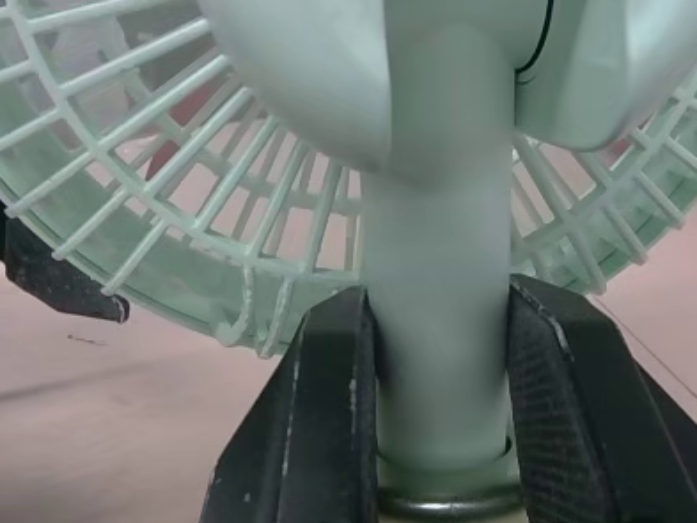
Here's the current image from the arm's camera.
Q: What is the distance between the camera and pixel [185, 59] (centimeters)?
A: 10.3 centimeters
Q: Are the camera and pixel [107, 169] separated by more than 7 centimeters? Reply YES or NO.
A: YES
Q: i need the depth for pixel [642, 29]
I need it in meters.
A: 0.060 meters
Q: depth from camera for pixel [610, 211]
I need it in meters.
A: 0.108 meters
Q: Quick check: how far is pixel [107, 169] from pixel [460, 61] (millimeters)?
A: 55 millimeters
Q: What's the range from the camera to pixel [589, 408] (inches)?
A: 2.5 inches
